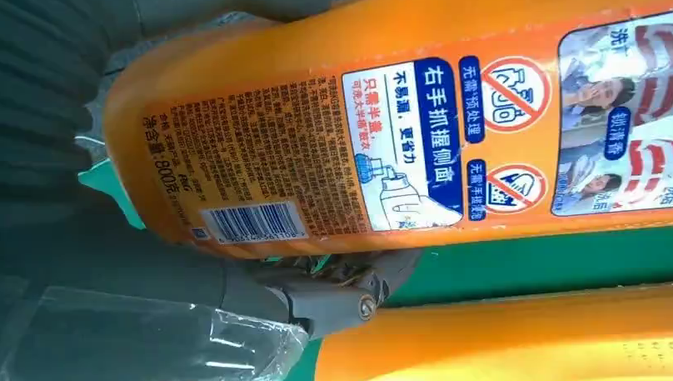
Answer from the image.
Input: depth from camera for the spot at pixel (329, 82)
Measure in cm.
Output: 8.4
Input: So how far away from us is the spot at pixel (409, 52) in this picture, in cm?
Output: 7.9
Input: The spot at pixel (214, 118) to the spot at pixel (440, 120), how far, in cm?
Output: 5.6
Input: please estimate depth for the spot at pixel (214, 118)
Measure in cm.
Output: 9.3
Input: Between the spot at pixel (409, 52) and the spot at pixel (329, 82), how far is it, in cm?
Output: 1.9
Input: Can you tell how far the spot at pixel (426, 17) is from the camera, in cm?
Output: 7.9
